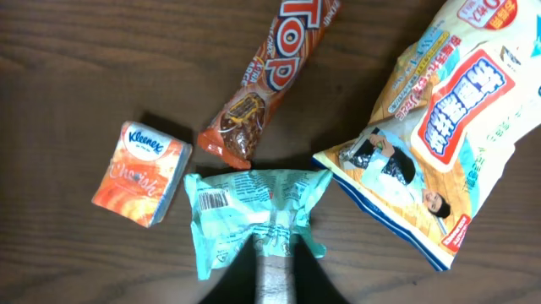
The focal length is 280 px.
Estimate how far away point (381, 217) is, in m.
0.212
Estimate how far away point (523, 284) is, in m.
0.229
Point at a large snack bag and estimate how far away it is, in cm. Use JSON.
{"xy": [447, 127], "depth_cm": 20.1}
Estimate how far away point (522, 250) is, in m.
0.229
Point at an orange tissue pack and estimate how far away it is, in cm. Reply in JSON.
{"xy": [141, 172], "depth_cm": 21.3}
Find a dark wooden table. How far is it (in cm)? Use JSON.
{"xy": [68, 68], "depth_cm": 24.9}
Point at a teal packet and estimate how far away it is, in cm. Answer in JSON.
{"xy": [245, 210], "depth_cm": 20.9}
